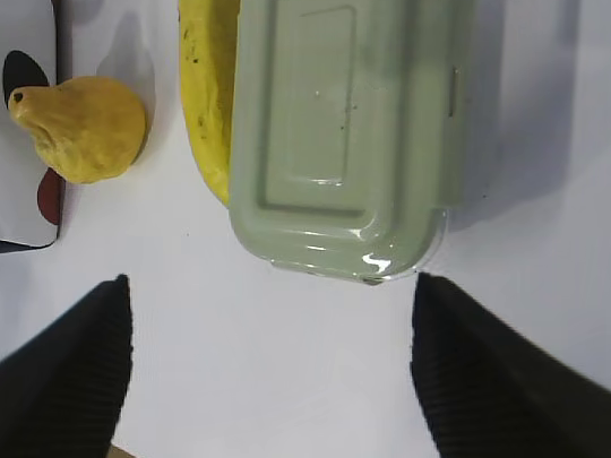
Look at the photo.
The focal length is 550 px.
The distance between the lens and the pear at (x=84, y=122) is 34.7cm.
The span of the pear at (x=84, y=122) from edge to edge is 6.9cm.
